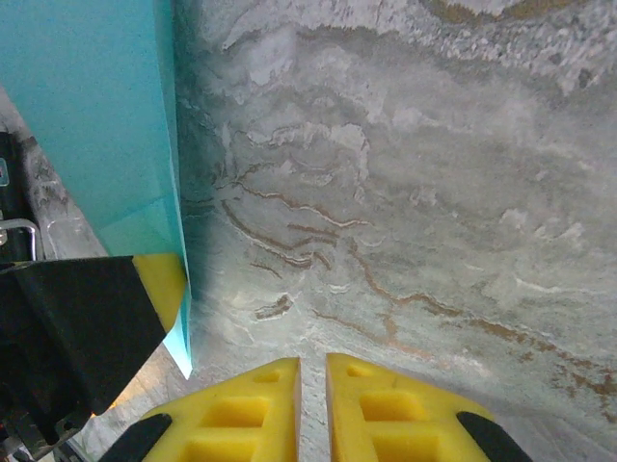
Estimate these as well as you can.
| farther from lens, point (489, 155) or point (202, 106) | Point (202, 106). |
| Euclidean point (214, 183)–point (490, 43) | 11.5 cm. |
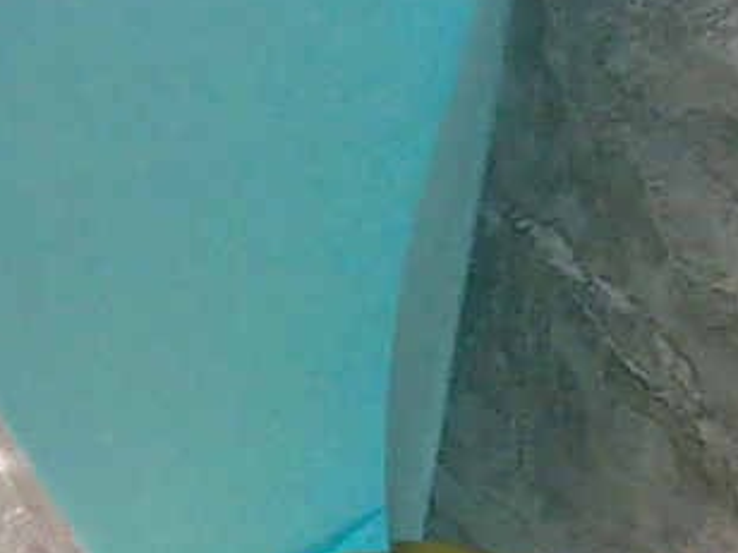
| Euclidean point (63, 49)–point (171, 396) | 4.0 cm. |
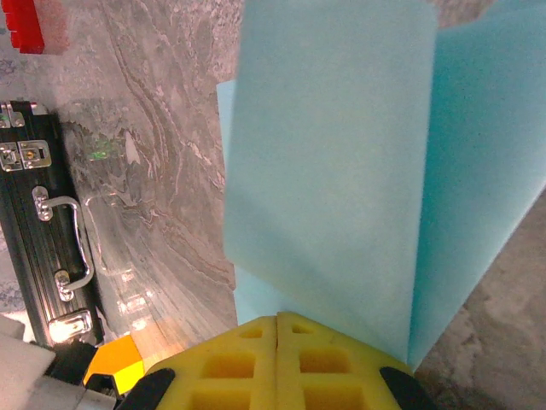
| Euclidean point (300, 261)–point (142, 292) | 17.7 cm. |
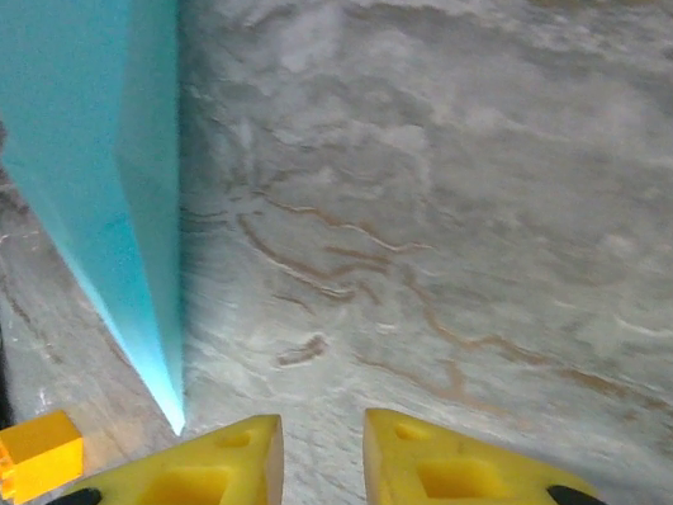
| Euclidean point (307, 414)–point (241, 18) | 12.6 cm. |
